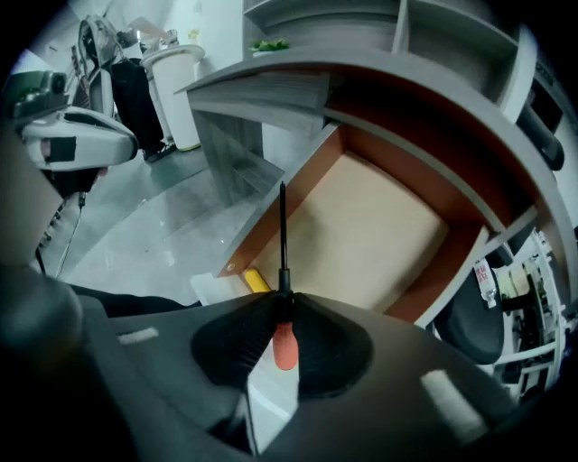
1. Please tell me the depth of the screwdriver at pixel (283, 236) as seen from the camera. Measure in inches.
4.5 inches.
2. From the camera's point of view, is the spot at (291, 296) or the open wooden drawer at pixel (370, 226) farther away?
The open wooden drawer at pixel (370, 226).
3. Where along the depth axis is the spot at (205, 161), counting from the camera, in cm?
73.5 centimetres.
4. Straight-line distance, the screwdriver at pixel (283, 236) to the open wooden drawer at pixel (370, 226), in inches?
4.1 inches.
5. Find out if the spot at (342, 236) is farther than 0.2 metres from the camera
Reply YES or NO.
NO.
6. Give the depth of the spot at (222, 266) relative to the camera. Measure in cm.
15.2 centimetres.
